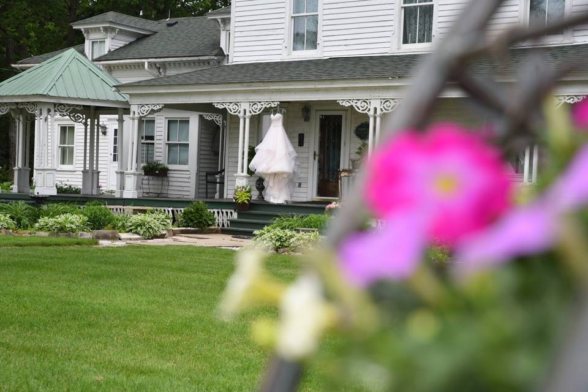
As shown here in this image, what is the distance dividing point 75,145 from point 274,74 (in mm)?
11566

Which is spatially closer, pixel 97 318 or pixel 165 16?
pixel 97 318

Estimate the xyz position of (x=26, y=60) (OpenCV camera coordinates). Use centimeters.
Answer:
(-1007, -511, 2652)

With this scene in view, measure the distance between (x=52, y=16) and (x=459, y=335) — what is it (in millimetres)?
32862

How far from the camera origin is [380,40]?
55.3 feet

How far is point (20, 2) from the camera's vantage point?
28.6 meters

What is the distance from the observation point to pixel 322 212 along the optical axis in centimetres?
1559

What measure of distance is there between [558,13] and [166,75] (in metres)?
12.2

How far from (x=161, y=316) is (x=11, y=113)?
14314 millimetres

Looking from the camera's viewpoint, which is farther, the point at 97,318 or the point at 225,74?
the point at 225,74

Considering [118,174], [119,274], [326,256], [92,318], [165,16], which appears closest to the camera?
[326,256]

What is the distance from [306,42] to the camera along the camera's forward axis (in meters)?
17.9

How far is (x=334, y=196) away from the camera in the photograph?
17.8 m

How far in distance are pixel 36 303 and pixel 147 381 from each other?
2.91m

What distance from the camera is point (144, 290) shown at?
832 centimetres

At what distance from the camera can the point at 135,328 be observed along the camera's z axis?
6.39 m

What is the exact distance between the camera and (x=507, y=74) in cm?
1197

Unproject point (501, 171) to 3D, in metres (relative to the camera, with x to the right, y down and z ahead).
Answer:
(0.15, -0.02, 0.51)

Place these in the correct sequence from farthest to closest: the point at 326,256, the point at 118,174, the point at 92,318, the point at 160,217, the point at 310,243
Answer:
the point at 118,174, the point at 160,217, the point at 310,243, the point at 92,318, the point at 326,256

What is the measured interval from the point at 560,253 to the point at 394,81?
14203 millimetres

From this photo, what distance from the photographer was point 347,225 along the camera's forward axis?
1.98 feet

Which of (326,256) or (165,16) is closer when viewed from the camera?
(326,256)

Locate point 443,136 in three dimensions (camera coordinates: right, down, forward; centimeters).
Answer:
(11, -4, 50)
